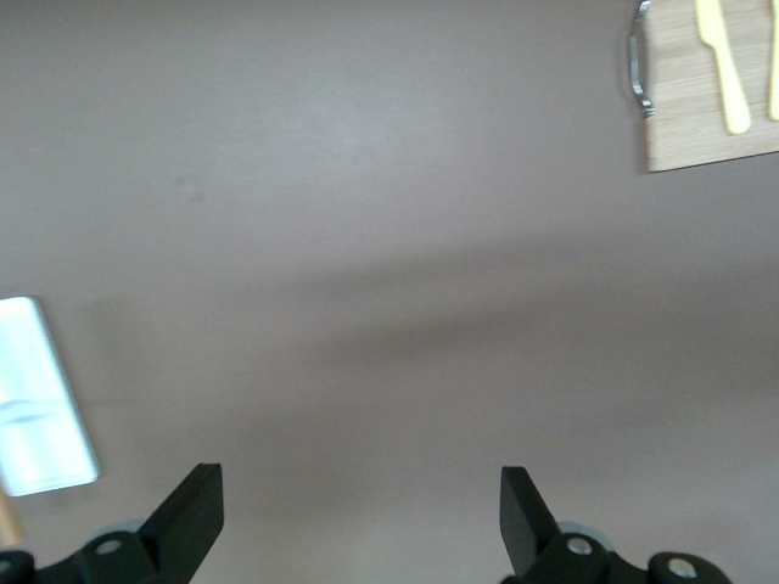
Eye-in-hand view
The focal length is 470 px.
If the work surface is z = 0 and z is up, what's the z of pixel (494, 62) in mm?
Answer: Its height is 0 mm.
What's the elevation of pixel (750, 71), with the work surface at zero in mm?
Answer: Its height is 16 mm.
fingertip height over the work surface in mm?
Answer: The drop is 389 mm.
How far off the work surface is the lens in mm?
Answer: The camera is at 537 mm.
